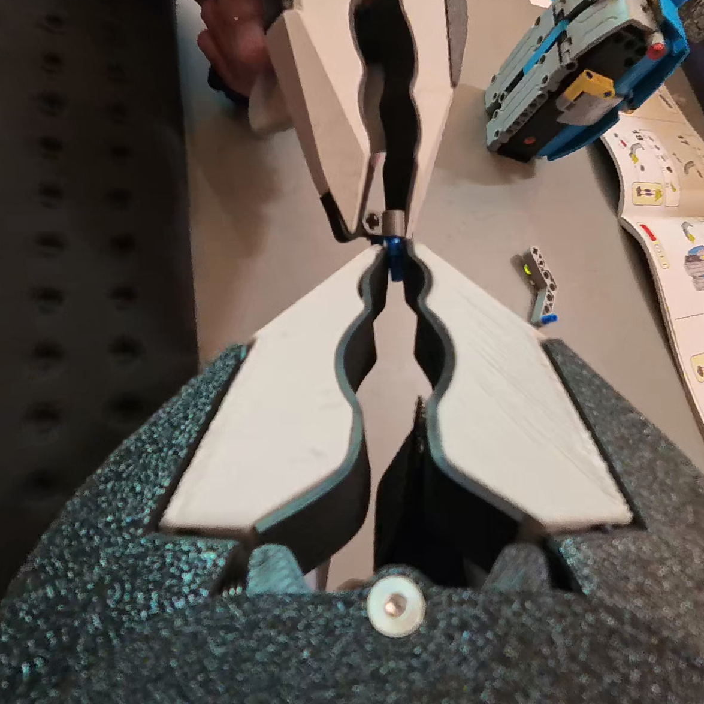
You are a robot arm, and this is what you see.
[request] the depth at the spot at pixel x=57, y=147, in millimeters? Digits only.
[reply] 198
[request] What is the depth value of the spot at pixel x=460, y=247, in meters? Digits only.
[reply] 0.277
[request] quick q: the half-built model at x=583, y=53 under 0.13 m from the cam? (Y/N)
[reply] N.
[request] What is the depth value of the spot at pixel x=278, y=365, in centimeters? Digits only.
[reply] 9.2
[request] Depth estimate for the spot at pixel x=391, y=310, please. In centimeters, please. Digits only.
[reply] 25.2
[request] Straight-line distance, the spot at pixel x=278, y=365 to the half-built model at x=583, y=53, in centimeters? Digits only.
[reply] 24.7
